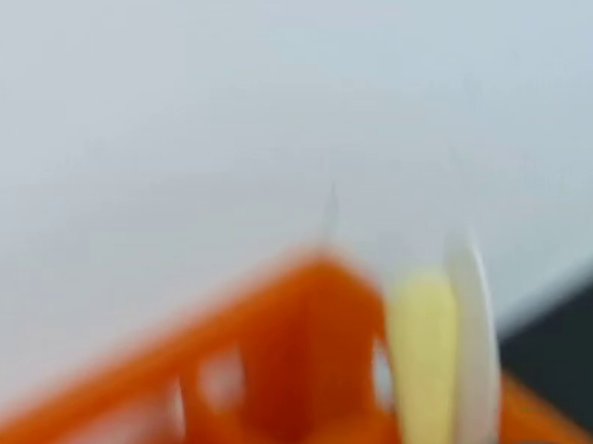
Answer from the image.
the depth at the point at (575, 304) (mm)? About 529 millimetres
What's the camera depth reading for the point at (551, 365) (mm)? About 497 millimetres
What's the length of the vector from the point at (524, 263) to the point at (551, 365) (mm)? About 72 millimetres
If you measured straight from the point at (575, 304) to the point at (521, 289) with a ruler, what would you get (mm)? About 32 millimetres
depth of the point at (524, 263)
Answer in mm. About 545 millimetres
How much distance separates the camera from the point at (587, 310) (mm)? About 526 millimetres
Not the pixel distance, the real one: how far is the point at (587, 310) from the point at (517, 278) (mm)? About 44 millimetres
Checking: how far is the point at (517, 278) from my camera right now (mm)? About 547 millimetres
